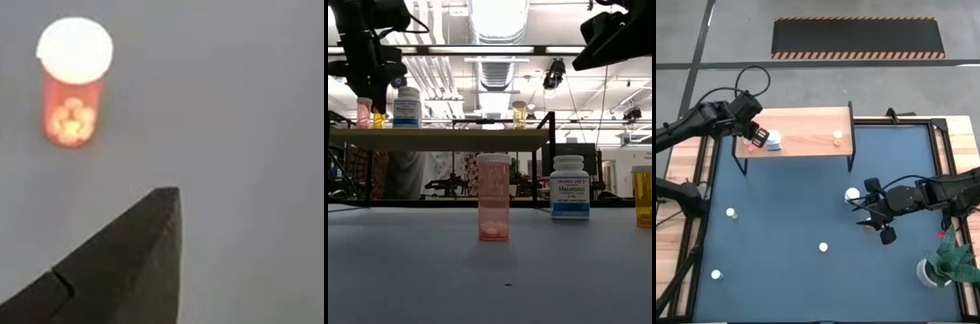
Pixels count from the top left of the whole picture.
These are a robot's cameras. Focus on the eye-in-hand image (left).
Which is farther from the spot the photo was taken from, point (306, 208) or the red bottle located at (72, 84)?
point (306, 208)
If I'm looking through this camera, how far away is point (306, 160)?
12.3 inches
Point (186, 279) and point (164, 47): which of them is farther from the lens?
point (164, 47)
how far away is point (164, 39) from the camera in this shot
13.2 inches
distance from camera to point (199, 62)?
13.1 inches
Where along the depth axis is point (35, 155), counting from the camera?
11.6 inches
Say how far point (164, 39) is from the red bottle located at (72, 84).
3.9 inches
